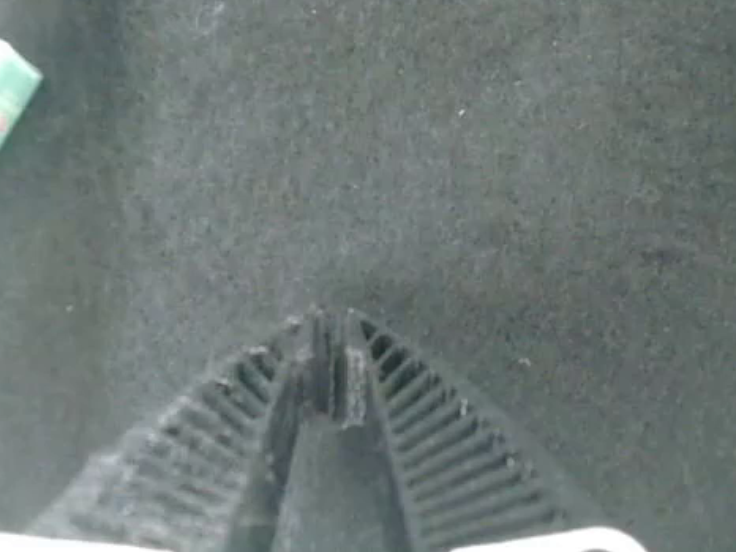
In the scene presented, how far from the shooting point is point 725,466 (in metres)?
0.138

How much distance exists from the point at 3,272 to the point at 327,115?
74mm

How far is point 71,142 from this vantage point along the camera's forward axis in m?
0.151

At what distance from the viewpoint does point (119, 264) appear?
0.488 feet

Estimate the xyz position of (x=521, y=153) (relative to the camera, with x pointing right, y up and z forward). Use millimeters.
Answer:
(32, 26, 148)

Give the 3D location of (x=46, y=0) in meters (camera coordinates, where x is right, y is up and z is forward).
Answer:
(-0.070, 0.060, 0.154)

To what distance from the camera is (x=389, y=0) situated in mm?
161

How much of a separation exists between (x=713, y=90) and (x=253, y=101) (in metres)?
0.100

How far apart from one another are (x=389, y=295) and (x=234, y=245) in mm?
34

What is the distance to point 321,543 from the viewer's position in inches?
5.57

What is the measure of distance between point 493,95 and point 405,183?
0.027 metres

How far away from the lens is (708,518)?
13.5 cm

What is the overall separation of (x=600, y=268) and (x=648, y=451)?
0.036 m

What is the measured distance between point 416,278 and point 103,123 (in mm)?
74

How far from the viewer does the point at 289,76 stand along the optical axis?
6.11 inches

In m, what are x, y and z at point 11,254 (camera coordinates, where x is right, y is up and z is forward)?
(-0.073, 0.004, 0.148)

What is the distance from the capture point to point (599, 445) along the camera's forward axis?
137 millimetres

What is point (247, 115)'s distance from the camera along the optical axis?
0.509ft
